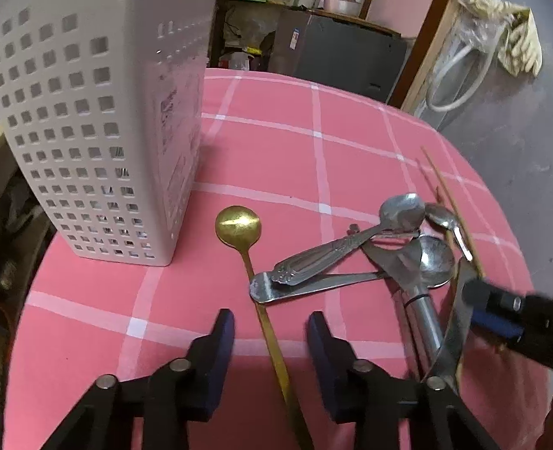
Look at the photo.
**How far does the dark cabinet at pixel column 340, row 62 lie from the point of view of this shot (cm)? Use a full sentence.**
The z-distance from the camera to the dark cabinet at pixel column 340, row 62 is 91cm.

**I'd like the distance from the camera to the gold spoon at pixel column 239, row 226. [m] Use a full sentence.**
The gold spoon at pixel column 239, row 226 is at a depth of 0.15m.

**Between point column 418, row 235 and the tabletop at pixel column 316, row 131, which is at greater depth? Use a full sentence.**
Comparing the tabletop at pixel column 316, row 131 and point column 418, row 235, the more distant object is the tabletop at pixel column 316, row 131.

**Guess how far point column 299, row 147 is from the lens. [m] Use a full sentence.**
Point column 299, row 147 sits 0.23m from the camera.

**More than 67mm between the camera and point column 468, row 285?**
yes

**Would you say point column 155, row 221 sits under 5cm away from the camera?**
no

